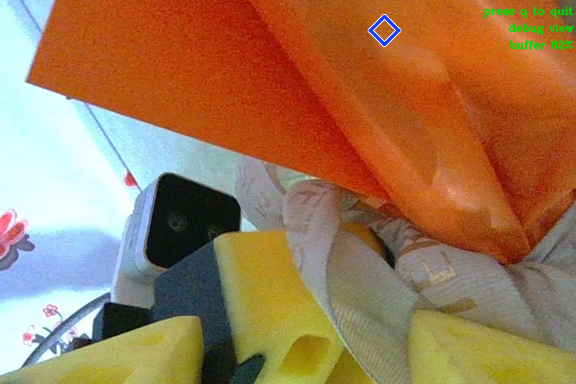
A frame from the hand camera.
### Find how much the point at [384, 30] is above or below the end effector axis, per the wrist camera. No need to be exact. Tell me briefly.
Just 6 cm up.

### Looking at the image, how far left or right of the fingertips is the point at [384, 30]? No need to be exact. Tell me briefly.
Just about 1 cm right.

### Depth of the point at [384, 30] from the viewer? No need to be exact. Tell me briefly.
Its depth is about 7 cm.

